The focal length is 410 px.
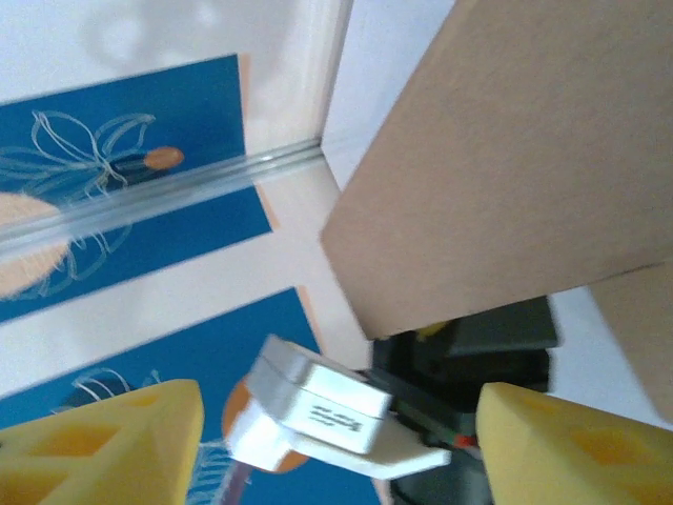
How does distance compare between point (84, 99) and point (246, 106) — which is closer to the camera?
point (84, 99)

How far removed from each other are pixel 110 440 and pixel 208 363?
637mm

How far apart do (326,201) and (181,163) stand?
263 mm

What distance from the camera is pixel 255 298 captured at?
70.6 cm

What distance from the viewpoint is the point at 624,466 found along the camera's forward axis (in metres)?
0.059

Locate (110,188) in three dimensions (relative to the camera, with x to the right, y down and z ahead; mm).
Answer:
(-367, -104, 673)

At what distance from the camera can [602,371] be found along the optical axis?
0.299 meters

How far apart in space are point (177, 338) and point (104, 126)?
1.095 feet

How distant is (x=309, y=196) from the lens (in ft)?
2.561

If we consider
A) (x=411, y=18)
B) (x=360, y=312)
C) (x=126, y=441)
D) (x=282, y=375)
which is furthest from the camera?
(x=411, y=18)

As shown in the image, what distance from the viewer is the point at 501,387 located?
0.279ft

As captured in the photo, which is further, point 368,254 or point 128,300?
point 128,300

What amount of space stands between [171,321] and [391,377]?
578 millimetres

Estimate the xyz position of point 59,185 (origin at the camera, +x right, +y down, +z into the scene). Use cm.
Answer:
(-41.1, -10.0, 61.2)

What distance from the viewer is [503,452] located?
0.081 m

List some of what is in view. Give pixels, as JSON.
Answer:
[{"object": "cardboard panel", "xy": [505, 179]}]

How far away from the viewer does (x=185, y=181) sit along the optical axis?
724 millimetres

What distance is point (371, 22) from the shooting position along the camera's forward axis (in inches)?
17.32
